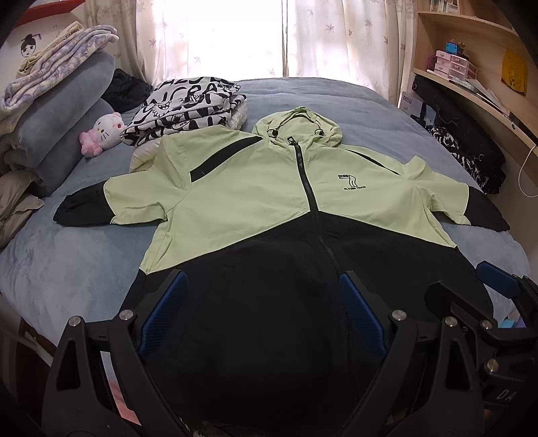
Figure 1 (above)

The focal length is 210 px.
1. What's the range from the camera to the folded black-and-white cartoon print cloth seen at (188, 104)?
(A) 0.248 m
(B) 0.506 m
(B) 0.506 m
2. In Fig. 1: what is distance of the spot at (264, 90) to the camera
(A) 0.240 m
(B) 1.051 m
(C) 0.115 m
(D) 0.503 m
(B) 1.051 m
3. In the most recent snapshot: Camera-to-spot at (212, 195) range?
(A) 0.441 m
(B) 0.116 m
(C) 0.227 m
(A) 0.441 m
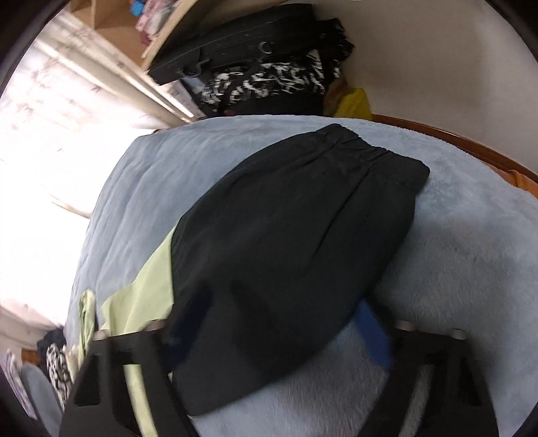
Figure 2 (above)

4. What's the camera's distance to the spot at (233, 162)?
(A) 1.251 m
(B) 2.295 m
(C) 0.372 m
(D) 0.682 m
(C) 0.372 m
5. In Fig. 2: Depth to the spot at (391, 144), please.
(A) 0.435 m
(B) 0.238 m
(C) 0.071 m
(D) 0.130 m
(B) 0.238 m
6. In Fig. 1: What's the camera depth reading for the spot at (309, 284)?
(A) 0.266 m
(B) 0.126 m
(A) 0.266 m
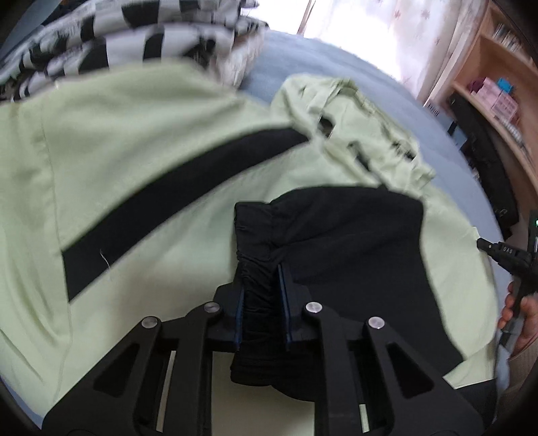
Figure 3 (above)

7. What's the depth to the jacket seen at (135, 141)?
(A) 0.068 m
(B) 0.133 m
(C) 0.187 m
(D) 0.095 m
(D) 0.095 m
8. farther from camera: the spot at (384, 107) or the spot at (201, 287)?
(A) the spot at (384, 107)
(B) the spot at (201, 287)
(A) the spot at (384, 107)
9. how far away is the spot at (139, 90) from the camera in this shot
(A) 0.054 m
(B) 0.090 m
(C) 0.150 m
(B) 0.090 m
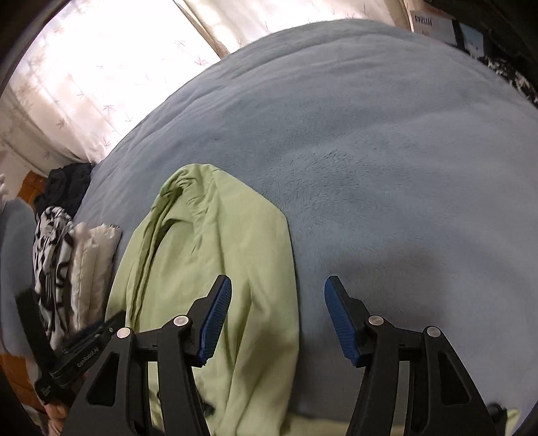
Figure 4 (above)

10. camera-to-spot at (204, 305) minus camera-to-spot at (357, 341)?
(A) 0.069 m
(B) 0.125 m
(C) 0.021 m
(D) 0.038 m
(C) 0.021 m
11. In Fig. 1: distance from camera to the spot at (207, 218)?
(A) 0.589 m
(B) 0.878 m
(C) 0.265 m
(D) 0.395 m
(D) 0.395 m
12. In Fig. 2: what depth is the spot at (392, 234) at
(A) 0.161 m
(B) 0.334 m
(A) 0.161 m
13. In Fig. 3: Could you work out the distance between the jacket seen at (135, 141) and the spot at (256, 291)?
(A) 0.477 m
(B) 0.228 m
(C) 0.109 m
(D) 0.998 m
(C) 0.109 m
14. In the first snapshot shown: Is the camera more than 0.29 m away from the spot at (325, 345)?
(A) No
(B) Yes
(A) No
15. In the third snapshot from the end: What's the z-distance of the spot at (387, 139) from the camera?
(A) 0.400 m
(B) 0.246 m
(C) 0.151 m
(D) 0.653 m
(B) 0.246 m
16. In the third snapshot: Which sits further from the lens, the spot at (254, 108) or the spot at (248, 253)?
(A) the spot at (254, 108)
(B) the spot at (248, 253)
(A) the spot at (254, 108)
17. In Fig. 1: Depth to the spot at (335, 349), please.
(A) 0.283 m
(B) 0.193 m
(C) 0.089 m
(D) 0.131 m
(B) 0.193 m
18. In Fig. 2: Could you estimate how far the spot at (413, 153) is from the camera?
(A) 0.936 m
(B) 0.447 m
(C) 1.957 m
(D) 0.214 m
(D) 0.214 m
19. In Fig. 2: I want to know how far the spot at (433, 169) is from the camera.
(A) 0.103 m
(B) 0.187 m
(B) 0.187 m
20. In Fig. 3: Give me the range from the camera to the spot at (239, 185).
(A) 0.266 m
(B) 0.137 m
(B) 0.137 m
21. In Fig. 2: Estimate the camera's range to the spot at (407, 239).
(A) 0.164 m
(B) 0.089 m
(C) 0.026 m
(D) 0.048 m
(A) 0.164 m
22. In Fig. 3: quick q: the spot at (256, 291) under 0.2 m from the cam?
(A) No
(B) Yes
(B) Yes
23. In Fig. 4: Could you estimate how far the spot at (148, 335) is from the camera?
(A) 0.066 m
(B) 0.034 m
(A) 0.066 m
